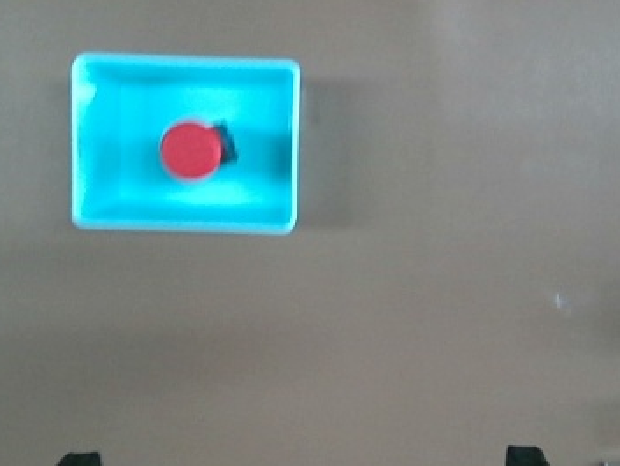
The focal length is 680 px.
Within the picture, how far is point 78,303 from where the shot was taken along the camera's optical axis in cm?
52.5

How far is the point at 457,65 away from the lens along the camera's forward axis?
19.49 inches

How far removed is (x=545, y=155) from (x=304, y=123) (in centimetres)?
18.2

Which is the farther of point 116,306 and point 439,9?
point 116,306

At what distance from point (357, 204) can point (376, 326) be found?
0.09m

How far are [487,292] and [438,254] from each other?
0.05 meters

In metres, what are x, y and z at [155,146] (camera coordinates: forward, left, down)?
(0.509, 0.113, -0.064)

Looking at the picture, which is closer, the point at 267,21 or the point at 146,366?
the point at 267,21

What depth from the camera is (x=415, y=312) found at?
51.8 cm

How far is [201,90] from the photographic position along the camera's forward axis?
503 mm

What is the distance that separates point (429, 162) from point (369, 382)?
174 millimetres

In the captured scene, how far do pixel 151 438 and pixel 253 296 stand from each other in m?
0.14

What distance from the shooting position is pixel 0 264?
1.717 feet

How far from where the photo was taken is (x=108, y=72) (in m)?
0.46

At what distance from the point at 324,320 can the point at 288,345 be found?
0.03m

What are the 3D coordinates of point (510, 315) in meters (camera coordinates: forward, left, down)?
(0.516, -0.154, 0.063)

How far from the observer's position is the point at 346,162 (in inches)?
19.95

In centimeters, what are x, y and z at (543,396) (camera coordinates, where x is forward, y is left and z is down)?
(52.3, -18.2, 12.7)

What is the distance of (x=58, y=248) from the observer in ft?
1.71

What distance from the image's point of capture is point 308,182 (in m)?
0.51
